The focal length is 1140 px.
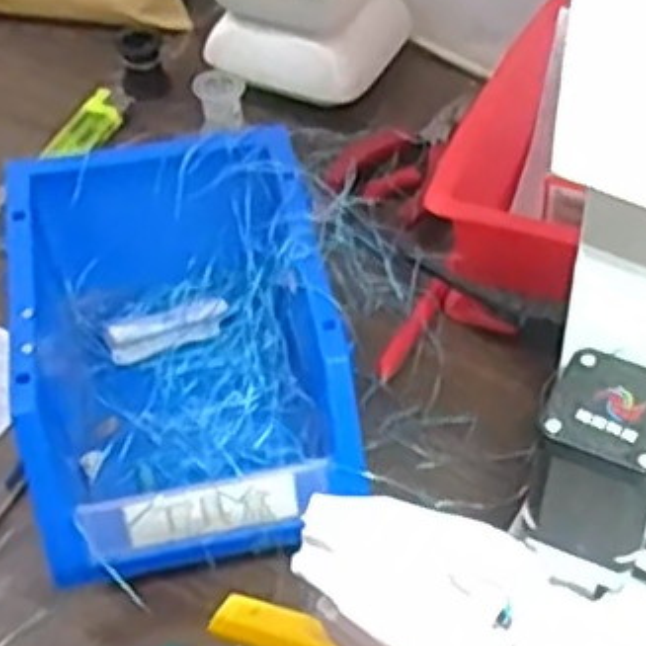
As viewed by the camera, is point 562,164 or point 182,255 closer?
point 562,164

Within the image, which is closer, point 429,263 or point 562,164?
point 562,164

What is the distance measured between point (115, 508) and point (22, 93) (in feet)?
1.159

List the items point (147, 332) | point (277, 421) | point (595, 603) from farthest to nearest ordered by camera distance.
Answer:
1. point (147, 332)
2. point (277, 421)
3. point (595, 603)

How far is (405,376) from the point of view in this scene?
51.4 centimetres

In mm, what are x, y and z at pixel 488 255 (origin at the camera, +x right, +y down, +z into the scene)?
(74, -30, 506)

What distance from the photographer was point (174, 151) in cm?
51.3

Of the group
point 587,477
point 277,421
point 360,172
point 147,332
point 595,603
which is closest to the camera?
point 587,477

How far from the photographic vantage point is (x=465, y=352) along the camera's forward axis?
527mm

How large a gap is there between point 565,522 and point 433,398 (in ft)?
0.476

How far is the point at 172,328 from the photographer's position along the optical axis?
0.529 m

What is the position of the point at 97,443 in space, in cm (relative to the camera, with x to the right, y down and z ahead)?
(-9.5, 5.2, 49.6)

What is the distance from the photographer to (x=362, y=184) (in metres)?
0.593

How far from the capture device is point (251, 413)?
484mm

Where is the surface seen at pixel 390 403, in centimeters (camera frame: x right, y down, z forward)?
(3.0, 3.6, 50.5)

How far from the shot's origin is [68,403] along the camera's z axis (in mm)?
494

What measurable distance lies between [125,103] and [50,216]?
18.0cm

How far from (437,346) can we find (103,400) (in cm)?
15.1

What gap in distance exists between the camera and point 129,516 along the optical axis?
0.423 meters

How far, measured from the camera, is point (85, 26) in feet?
2.394

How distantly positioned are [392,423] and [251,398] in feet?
0.206

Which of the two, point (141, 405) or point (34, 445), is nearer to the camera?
point (34, 445)

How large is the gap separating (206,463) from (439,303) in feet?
0.455
